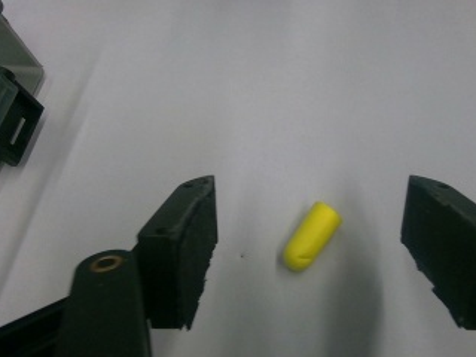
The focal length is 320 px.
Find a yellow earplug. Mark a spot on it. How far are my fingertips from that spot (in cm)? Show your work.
Where the fingertips would meet: pixel (310, 200), depth: about 11.4 cm
Yellow earplug: pixel (311, 235), depth: about 11.6 cm
Ahead = object depth - fingertip depth = 11.6 - 11.4 = 0.2 cm
Right of the fingertips: about 0.1 cm
Down from the fingertips: about 1.3 cm
Straight-line distance = sqrt(ahead^2 + right^2 + down^2) = sqrt(0.2^2 + 0.1^2 + 1.3^2) = 1.3 cm
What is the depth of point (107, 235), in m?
0.119
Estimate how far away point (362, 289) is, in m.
0.117
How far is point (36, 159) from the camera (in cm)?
13.0
